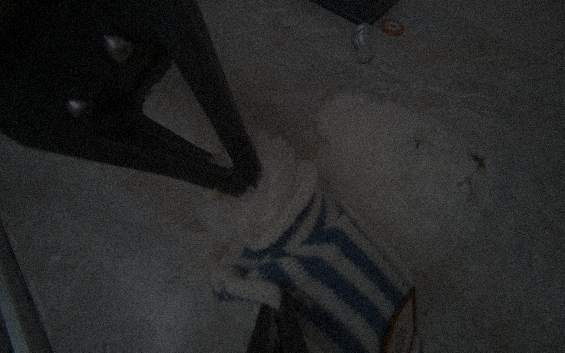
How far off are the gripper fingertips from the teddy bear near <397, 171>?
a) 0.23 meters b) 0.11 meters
b
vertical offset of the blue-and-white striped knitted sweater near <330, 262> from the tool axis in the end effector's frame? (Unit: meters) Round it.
0.02 meters up
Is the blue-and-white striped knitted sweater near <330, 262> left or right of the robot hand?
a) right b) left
a
